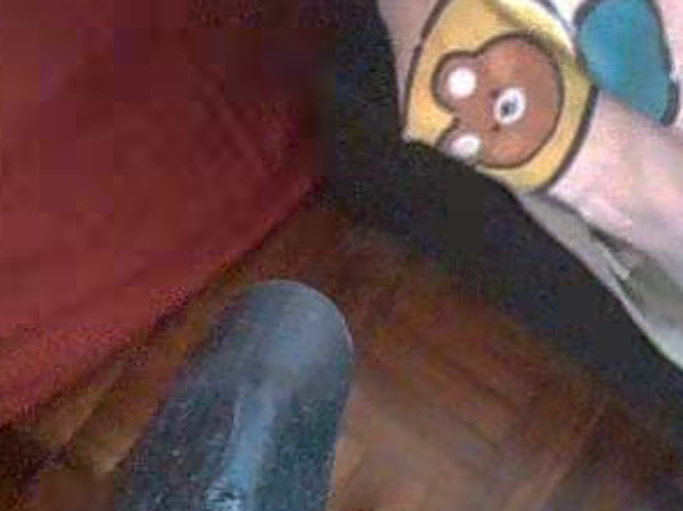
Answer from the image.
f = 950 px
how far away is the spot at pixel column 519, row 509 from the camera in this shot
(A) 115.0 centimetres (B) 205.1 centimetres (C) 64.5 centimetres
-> C
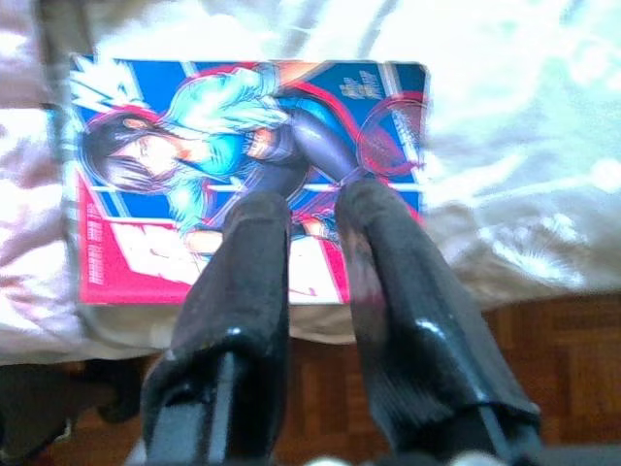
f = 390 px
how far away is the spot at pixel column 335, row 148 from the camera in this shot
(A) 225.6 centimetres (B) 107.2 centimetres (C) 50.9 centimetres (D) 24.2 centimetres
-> D
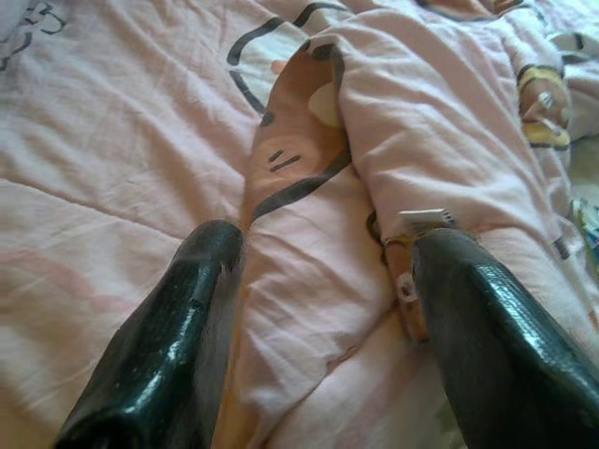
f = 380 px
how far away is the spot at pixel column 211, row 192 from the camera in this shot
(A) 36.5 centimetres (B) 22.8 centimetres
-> B
